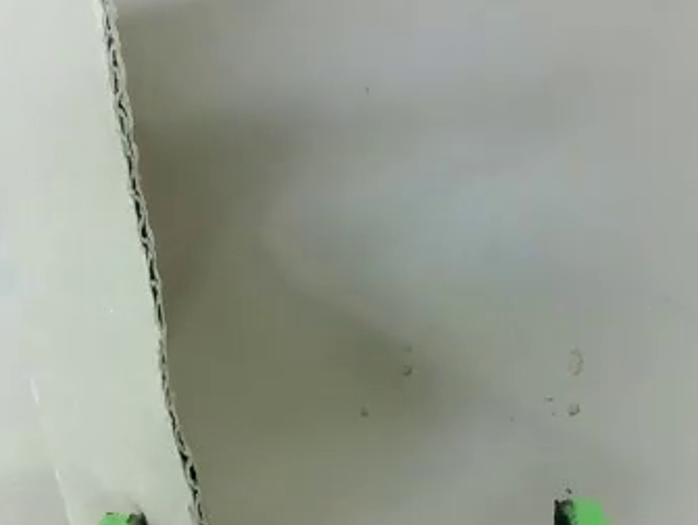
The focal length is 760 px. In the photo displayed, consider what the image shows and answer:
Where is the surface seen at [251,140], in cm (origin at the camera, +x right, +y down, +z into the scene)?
(-4.1, -5.1, 31.1)

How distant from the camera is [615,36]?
315 mm

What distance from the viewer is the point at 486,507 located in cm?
33.4

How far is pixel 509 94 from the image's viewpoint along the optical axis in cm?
31.5

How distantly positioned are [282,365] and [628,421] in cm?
16.3

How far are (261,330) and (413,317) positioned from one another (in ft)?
0.214

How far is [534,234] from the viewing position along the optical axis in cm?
32.2

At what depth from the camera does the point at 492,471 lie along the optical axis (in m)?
0.332

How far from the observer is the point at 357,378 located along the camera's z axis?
0.324m

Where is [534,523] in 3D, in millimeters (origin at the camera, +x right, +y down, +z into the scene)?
(89, 123, 336)

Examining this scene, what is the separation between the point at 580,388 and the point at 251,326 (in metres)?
0.150

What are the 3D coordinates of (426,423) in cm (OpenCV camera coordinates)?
(3.4, 7.1, 32.8)

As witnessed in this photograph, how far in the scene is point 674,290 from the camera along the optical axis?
0.328 meters

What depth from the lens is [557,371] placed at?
1.078ft

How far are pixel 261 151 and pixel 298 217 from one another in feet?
0.105

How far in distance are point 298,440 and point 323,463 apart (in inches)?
0.61

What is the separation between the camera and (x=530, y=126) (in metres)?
0.317

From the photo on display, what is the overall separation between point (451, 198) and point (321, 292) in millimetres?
68
